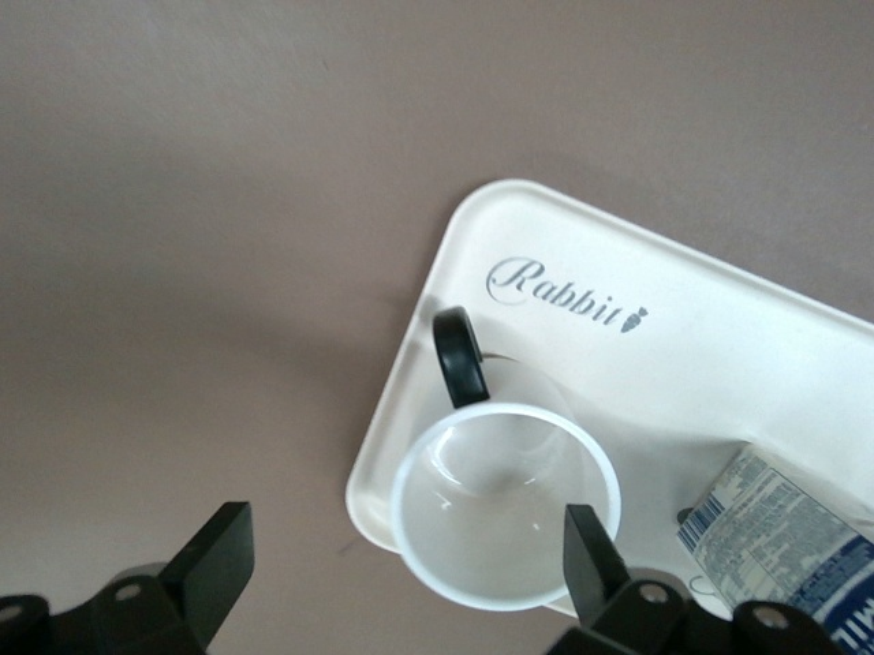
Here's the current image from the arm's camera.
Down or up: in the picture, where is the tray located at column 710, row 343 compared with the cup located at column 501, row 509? Up.
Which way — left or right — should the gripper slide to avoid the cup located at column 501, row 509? Left.
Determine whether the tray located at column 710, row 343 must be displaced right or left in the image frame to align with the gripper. Left.
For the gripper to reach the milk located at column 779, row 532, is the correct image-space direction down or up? Down.
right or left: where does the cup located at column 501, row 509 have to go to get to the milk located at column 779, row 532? Right.
